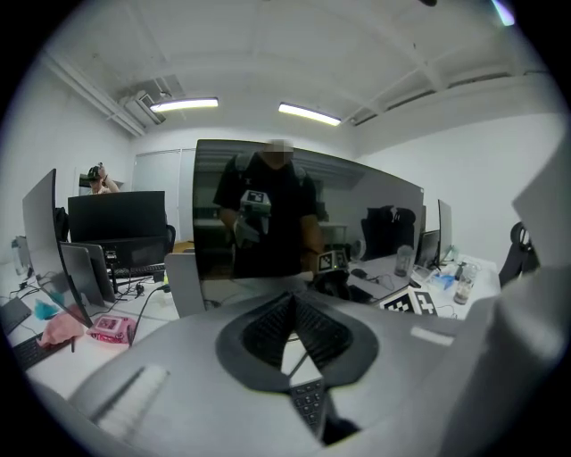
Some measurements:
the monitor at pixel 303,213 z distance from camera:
21.7 centimeters
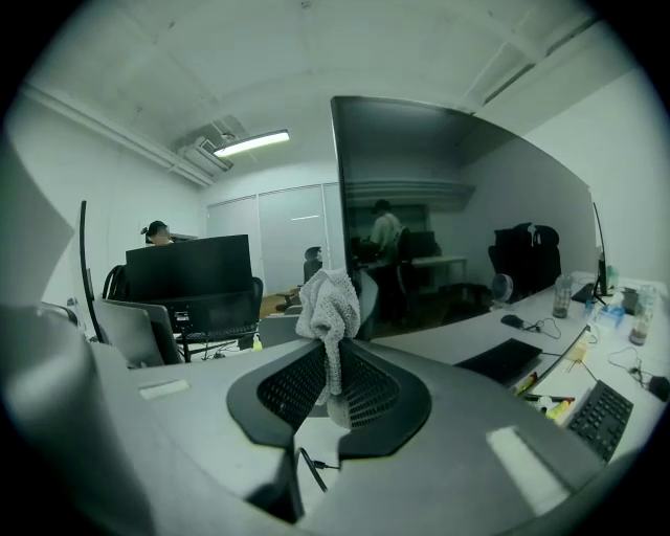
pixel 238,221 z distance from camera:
261.6 centimeters
